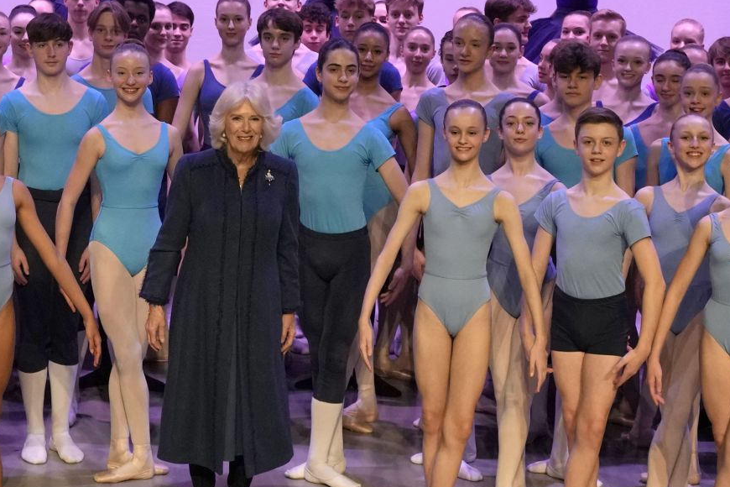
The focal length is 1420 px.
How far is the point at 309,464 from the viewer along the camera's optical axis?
190 inches

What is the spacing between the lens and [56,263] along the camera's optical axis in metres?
4.20

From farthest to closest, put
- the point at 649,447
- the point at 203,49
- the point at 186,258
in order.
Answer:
the point at 203,49 → the point at 649,447 → the point at 186,258

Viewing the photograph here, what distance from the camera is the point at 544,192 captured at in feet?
15.0

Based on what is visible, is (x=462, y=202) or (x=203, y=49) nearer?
(x=462, y=202)

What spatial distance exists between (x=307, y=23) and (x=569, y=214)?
216 cm

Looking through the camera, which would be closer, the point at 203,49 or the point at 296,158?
the point at 296,158

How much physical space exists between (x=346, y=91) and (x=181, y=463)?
134 cm

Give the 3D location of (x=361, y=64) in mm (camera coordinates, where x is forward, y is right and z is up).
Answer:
(5235, -14, 663)

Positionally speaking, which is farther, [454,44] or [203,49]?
[203,49]

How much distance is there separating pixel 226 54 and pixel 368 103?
25.9 inches

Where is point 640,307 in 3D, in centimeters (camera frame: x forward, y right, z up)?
(539, 102, -24)

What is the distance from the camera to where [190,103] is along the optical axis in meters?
5.41

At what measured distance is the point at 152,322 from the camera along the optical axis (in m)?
4.13

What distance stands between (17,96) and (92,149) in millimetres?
473

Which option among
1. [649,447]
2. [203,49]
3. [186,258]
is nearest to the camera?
[186,258]

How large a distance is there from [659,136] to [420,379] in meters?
1.49

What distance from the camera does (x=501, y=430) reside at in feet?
15.2

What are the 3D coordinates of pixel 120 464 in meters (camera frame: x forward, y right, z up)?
(4.75, -0.82, -0.74)

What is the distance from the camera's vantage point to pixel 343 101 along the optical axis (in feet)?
15.7

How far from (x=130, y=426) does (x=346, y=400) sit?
46.8 inches

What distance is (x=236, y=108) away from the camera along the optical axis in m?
4.05

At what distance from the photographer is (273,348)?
13.7 ft
